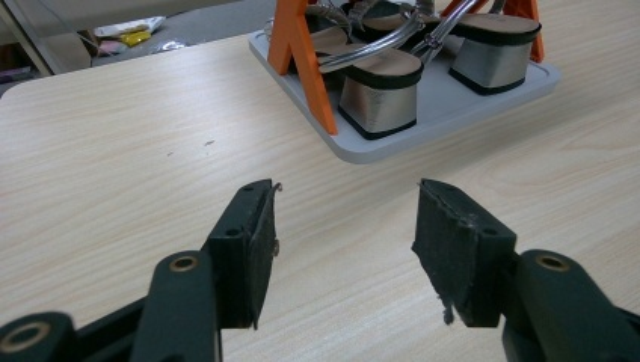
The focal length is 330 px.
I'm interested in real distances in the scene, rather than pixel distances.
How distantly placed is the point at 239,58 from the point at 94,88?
15.8 centimetres

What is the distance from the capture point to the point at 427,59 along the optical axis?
0.28m

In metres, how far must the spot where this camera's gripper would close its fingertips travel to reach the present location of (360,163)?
0.14

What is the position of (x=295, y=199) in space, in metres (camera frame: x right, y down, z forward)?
(-0.017, 0.013, 0.232)

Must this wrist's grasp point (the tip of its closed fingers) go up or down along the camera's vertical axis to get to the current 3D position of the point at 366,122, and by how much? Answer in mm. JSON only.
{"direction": "up", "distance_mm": 52}

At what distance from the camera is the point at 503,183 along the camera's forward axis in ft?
0.78

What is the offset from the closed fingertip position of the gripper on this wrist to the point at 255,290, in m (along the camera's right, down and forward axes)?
(-0.025, 0.018, -0.036)

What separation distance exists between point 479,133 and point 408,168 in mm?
78

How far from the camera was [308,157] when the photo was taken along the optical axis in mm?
262

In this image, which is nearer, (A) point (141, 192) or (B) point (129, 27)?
(A) point (141, 192)

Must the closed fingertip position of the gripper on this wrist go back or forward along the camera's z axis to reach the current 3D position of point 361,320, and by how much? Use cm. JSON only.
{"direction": "forward", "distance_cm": 6.0}

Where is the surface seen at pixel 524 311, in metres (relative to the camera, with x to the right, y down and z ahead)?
(0.040, 0.026, 0.064)

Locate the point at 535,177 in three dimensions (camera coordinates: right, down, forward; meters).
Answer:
(0.159, -0.003, 0.240)

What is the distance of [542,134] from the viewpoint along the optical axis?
0.893 feet

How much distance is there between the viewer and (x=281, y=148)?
270mm

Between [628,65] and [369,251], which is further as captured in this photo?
[628,65]

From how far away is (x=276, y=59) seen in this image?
31.4cm

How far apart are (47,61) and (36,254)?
4.981 feet

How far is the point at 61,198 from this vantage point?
241 millimetres

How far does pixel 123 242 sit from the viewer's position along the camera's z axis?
0.696 feet

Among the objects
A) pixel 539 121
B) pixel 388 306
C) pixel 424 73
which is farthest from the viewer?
pixel 424 73

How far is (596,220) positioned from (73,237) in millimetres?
346

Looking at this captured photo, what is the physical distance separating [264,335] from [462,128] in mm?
225

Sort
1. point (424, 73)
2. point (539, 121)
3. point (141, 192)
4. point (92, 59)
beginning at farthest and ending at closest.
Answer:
point (92, 59) → point (424, 73) → point (539, 121) → point (141, 192)

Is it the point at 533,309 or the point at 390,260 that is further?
the point at 390,260

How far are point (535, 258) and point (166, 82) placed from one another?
37.4cm

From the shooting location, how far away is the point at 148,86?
348 millimetres
